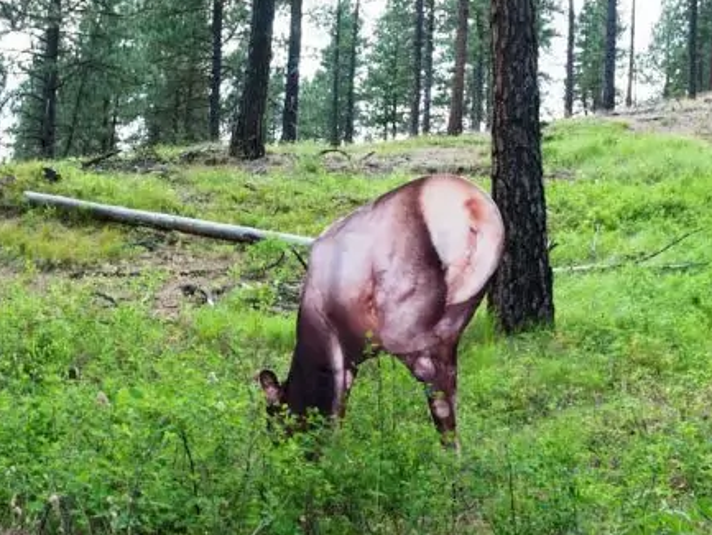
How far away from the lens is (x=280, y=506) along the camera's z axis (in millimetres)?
4023

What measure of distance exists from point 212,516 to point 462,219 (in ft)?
6.53

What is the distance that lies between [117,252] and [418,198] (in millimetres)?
7482

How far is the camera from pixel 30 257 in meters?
11.2

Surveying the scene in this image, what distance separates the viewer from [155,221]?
40.4ft

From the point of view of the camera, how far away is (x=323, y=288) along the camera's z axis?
4.88m

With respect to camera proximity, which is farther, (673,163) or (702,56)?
(702,56)

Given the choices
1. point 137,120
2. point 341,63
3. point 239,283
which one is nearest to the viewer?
point 239,283

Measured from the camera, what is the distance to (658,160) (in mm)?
15487

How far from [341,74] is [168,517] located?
52.9m

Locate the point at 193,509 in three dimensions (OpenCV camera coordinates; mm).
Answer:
(-728, 1080, 4040)

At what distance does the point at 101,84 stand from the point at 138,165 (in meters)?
13.3

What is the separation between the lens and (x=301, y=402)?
494 centimetres

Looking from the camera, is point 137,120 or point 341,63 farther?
point 341,63

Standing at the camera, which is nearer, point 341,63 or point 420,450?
point 420,450

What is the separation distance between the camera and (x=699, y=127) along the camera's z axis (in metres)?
19.2

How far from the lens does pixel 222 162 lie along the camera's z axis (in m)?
16.6

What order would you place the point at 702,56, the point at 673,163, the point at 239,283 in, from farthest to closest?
the point at 702,56, the point at 673,163, the point at 239,283

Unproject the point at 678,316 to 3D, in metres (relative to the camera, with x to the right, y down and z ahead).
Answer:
(2.91, 0.44, 8.36)

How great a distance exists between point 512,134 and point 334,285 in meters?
4.16

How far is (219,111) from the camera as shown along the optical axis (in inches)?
1309

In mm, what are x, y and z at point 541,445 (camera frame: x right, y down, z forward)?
(1010, 967, 5014)

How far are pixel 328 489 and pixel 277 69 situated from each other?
34213 mm
